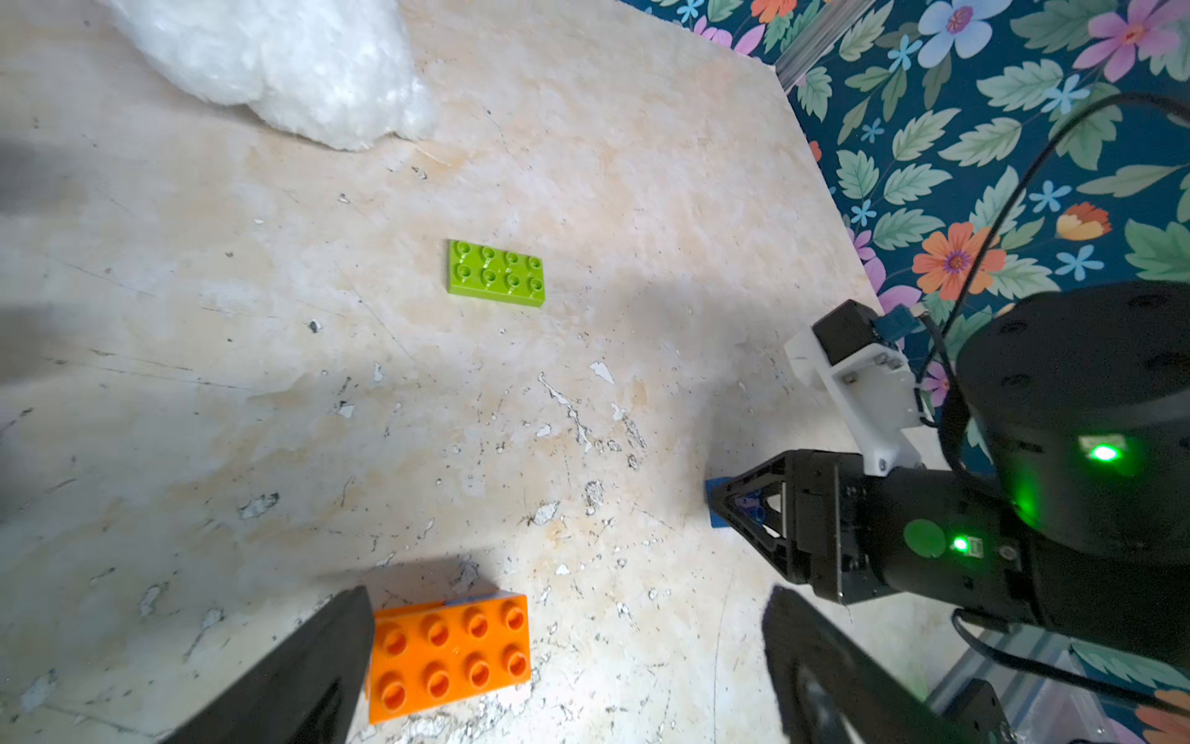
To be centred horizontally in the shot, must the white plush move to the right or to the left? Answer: right
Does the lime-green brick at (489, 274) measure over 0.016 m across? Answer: yes
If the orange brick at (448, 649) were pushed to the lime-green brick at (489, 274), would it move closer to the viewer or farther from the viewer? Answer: farther
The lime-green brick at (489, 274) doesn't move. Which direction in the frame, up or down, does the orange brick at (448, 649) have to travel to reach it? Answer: up
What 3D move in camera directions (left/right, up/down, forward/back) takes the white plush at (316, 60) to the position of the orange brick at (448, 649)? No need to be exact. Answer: right by 0.07 m, down by 0.24 m, back by 0.02 m
